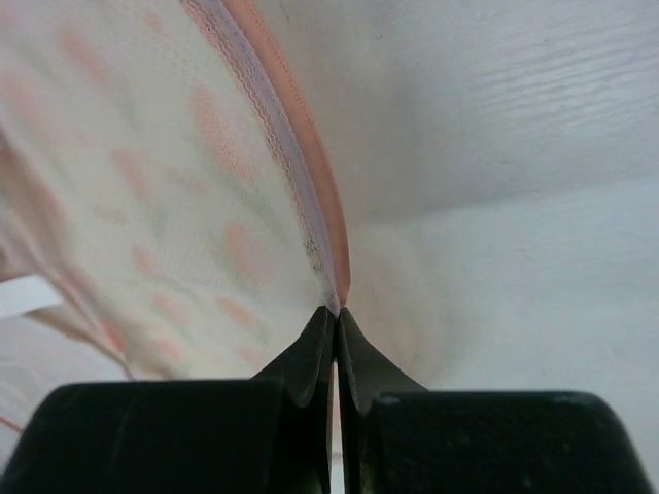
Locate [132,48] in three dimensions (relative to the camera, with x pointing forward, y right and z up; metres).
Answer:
(0.150, -0.077, 0.077)

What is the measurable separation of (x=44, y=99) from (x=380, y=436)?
0.673 feet

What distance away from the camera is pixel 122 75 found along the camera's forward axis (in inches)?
6.20

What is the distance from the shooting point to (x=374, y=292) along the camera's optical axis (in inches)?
7.95

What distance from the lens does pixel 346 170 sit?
164 mm

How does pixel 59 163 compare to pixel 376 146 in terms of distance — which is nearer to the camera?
pixel 376 146

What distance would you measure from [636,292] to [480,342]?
0.236 ft

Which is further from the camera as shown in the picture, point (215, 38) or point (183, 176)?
point (183, 176)

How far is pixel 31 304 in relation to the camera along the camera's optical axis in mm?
250

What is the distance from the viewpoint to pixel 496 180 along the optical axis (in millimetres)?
153

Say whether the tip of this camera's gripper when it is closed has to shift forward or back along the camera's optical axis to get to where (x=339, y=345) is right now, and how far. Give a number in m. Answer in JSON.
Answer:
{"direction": "back", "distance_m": 0.043}

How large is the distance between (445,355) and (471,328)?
2.5 centimetres

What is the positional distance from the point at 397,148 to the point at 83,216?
6.36 inches

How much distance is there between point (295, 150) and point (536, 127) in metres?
0.088

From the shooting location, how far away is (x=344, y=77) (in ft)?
0.466

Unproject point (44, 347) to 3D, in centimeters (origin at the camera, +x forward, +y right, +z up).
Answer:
(27.6, -20.2, -6.5)

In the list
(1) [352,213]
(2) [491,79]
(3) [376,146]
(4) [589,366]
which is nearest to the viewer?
(2) [491,79]

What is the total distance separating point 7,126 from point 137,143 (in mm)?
63

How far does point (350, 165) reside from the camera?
6.37 inches

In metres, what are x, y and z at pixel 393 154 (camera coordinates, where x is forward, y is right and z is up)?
(0.156, 0.022, 0.038)

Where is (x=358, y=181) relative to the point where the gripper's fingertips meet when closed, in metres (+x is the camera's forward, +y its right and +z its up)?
(0.016, 0.010, 0.047)

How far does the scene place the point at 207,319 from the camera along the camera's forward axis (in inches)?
8.99

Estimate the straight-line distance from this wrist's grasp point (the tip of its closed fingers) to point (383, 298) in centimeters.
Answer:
5.9

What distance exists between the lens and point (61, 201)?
200mm

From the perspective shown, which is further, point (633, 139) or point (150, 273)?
point (150, 273)

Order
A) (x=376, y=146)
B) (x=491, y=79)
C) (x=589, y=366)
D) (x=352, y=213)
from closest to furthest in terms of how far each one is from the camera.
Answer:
1. (x=491, y=79)
2. (x=376, y=146)
3. (x=352, y=213)
4. (x=589, y=366)

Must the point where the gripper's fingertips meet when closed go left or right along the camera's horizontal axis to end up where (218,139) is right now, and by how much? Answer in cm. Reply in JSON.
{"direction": "left", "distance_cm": 4.7}
